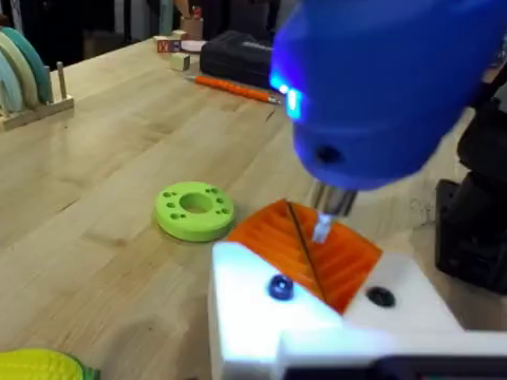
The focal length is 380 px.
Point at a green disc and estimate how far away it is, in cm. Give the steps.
Location: (193, 206)
Opposite edges: (154, 211), (233, 211)
Apparent span = 233 - 154 = 79 px
Actual span ≈ 8.7 cm
Distance from the camera = focal length × actual span / apparent span = 380 × 8.7 / 79 = 41.8 cm
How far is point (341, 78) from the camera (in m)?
0.08
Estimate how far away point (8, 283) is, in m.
0.34
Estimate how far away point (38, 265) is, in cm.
36.2
